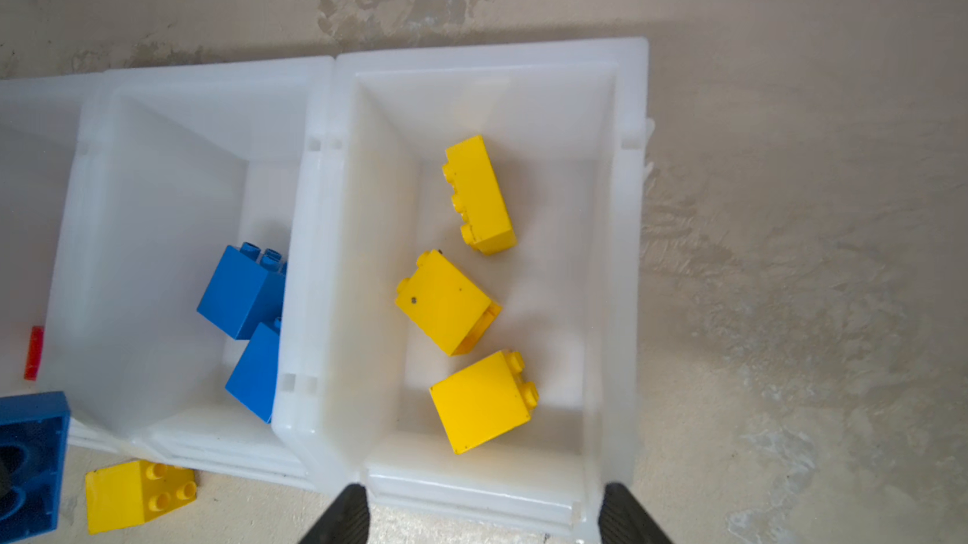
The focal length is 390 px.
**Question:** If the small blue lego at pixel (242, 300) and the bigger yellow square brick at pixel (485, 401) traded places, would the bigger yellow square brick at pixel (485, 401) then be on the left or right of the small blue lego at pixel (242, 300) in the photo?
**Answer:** left

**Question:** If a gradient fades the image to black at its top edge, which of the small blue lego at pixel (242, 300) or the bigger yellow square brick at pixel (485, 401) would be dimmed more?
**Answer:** the small blue lego

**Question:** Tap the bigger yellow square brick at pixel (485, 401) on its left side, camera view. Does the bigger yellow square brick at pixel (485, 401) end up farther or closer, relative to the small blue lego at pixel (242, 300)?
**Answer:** farther

